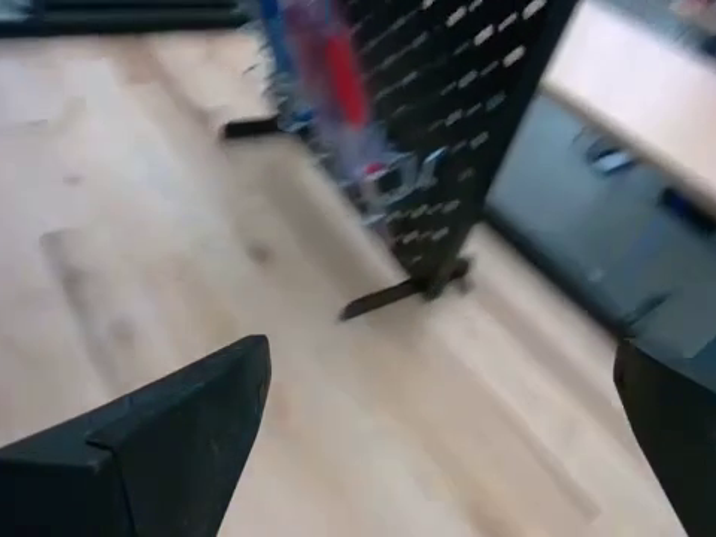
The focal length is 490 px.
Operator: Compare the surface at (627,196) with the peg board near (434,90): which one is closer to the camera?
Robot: the peg board near (434,90)
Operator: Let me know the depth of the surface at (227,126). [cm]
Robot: 50.5 cm
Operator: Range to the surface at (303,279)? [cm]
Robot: 39.8 cm
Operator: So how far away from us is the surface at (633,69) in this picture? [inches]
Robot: 45.1 in
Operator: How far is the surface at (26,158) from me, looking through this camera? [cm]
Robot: 43.5 cm
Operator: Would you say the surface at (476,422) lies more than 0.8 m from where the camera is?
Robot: no
